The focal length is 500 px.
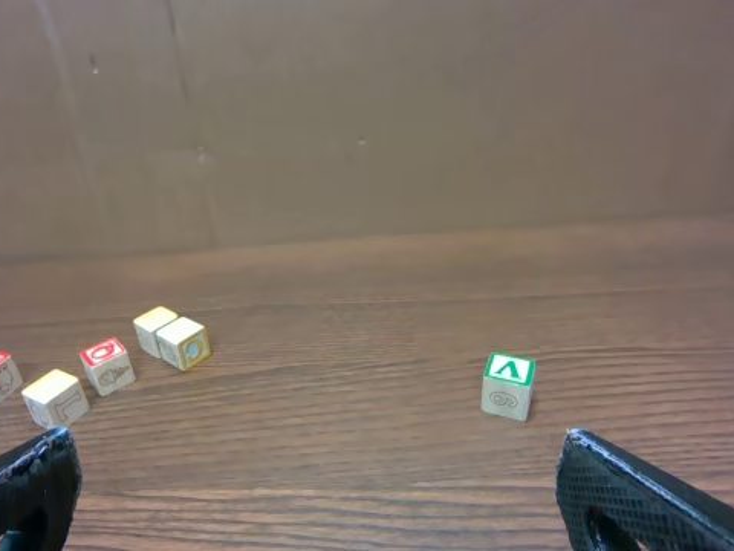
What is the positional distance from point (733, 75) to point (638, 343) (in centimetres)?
35.5

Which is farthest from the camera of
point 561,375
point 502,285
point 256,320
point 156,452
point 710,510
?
point 502,285

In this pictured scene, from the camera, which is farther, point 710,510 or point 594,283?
point 594,283

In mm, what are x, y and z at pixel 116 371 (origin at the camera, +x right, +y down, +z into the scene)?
(-199, 77, 377)

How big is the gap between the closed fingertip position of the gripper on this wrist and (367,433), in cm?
25.3

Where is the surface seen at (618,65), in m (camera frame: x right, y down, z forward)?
(0.267, -0.225, 0.557)

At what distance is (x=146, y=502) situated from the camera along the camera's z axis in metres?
0.291

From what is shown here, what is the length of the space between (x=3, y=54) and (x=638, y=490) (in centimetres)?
68.8

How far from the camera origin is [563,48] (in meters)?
0.546

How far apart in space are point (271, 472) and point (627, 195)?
1.749 feet

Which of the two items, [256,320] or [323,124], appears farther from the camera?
[323,124]

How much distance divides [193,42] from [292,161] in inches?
6.63

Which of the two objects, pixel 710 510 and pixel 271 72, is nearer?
pixel 710 510

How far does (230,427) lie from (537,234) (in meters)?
0.424

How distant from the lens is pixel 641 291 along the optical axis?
0.482 m

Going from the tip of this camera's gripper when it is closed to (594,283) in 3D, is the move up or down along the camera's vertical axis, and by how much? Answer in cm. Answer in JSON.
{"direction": "up", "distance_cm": 2.6}

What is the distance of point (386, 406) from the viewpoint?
36.0 centimetres

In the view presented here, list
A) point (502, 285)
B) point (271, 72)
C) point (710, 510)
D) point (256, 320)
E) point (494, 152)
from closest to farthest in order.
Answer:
point (710, 510), point (256, 320), point (502, 285), point (271, 72), point (494, 152)

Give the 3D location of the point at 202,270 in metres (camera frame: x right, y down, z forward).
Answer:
(-0.194, -0.006, 0.570)

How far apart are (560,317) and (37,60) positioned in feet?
2.004

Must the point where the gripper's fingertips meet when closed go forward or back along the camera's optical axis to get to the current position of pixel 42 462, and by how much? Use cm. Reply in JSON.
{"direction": "back", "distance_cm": 1.7}

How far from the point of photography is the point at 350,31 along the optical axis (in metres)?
0.527

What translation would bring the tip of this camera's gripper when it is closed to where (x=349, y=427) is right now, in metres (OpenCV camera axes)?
(-0.003, 0.070, 0.248)

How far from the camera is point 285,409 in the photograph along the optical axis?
36.0 cm

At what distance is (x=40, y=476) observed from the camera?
0.252 ft

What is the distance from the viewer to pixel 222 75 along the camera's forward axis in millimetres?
539

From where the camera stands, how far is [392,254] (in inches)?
22.85
